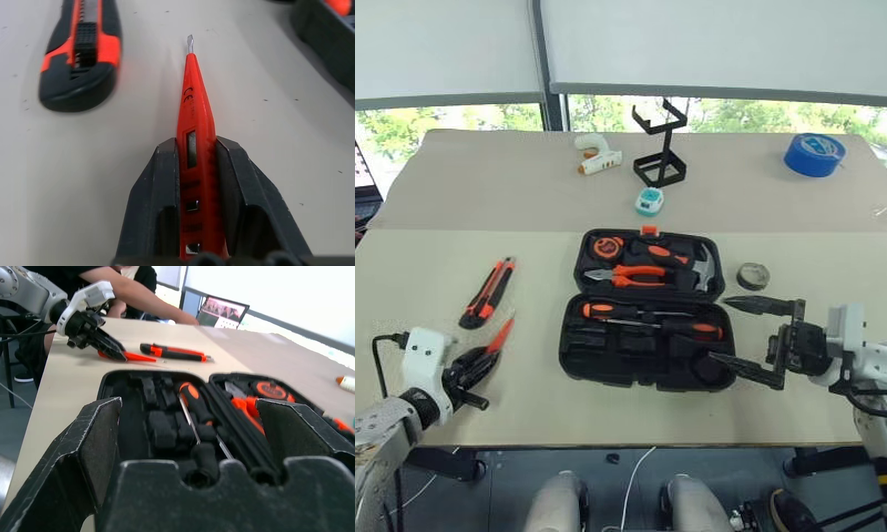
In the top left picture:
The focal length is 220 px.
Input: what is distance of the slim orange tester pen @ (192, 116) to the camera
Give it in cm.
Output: 9.3 centimeters
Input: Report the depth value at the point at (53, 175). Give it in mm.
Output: 93 millimeters
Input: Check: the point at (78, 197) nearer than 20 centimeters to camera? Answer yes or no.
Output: yes
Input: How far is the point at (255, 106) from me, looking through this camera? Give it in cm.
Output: 11.8 centimeters
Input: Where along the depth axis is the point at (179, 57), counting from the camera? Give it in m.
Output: 0.134 meters
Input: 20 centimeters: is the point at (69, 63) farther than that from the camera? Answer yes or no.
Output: no
